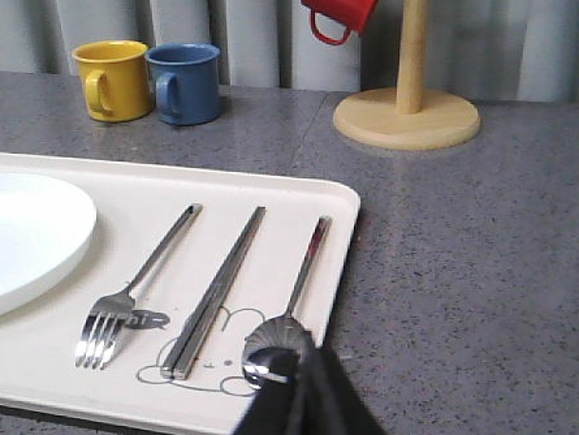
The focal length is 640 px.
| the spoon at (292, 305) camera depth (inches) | 15 |
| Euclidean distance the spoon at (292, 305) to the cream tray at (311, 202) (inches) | 6 |
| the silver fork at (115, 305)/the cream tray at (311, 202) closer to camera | silver fork |
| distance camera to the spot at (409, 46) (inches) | 25 |
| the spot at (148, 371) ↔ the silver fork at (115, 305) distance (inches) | 2 |
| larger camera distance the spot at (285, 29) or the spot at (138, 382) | spot at (285, 29) |
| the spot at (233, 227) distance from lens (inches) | 19 |
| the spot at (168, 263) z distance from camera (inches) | 17 |
